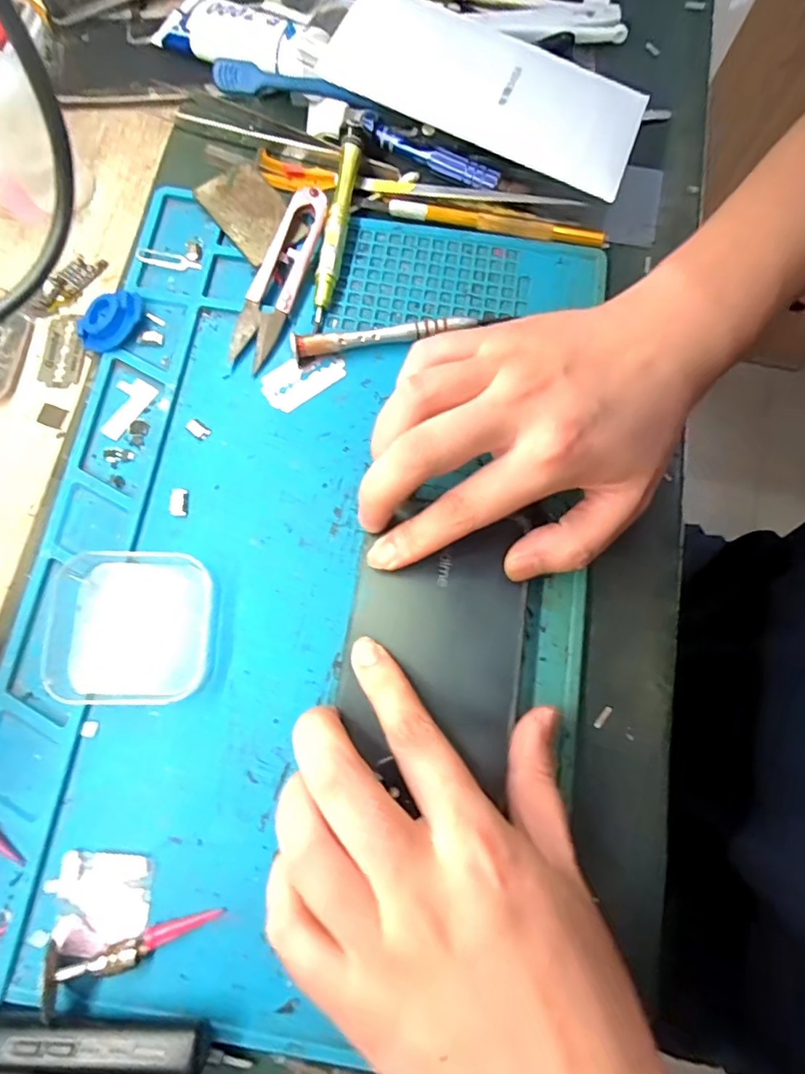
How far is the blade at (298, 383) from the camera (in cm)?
26.9
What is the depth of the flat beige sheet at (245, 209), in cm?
28.6
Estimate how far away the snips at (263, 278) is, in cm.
27.4
